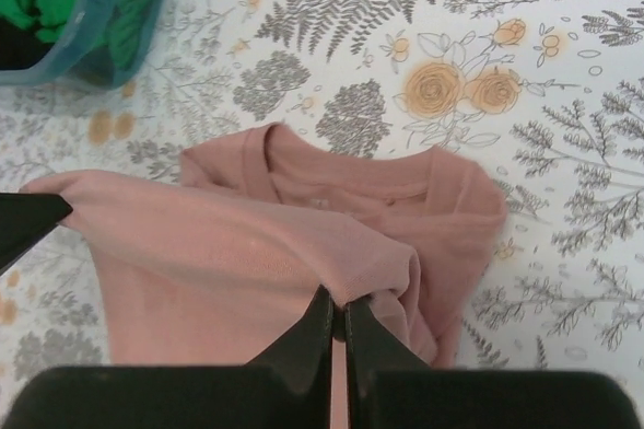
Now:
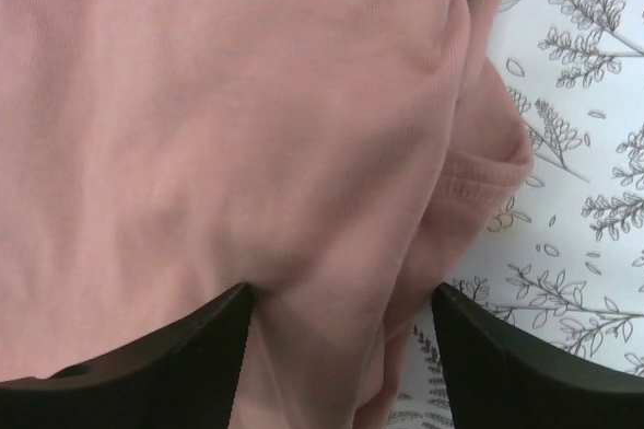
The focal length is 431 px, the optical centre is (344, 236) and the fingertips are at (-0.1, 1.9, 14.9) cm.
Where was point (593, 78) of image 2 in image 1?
[544, 171]
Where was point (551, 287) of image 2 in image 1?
[542, 287]
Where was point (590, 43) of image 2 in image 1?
[539, 154]
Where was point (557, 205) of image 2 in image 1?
[536, 240]
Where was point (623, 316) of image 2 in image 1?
[588, 300]
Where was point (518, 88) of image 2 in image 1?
[505, 180]
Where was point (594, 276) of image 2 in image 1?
[565, 279]
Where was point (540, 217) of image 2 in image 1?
[528, 247]
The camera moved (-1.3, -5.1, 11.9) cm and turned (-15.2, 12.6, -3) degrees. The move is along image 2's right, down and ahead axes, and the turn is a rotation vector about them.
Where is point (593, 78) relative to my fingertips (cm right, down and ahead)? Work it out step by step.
In image 1: (544, 171)
Lens distortion: small
Without the rotation = (544, 171) rotated by (15.2, -12.6, 3) degrees = (454, 64)
Parallax in x = 454 - 593 = -139 px
Pixels from centre = 454 - 344 = 110 px
Depth = (focal length × move right - pixels from centre × move ahead) / parallax = (431 × (-1.3) - 110 × 11.9) / (-139) = (-560.3 - 1309) / (-139) = -1869.3 / (-139) = 13.4 cm
Right of the camera = (x - centre x) × depth / focal length = (593 - 344) × 13.4 / 431 = 7.7 cm
Down from the camera = (y - centre y) × depth / focal length = (78 - 236) × 13.4 / 431 = -4.9 cm
From the fingertips = (right, down, depth) - fingertips = (7.7, -4.9, 13.4) - (-0.1, 1.9, 14.9) = (7.8, -6.8, -1.5) cm
Between the fingers? no
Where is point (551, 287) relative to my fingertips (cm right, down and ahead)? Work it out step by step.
In image 1: (542, 287)
Lens distortion: small
Without the rotation = (542, 287) rotated by (15.2, -12.6, 3) degrees = (436, 179)
Parallax in x = 436 - 551 = -115 px
Pixels from centre = 436 - 344 = 92 px
Depth = (focal length × move right - pixels from centre × move ahead) / parallax = (431 × (-1.3) - 92 × 11.9) / (-115) = (-560.3 - 1094.8) / (-115) = -1655.1 / (-115) = 14.4 cm
Right of the camera = (x - centre x) × depth / focal length = (551 - 344) × 14.4 / 431 = 6.9 cm
Down from the camera = (y - centre y) × depth / focal length = (287 - 236) × 14.4 / 431 = 1.7 cm
From the fingertips = (right, down, depth) - fingertips = (6.9, 1.7, 14.4) - (-0.1, 1.9, 14.9) = (7.0, -0.2, -0.5) cm
Between the fingers? no
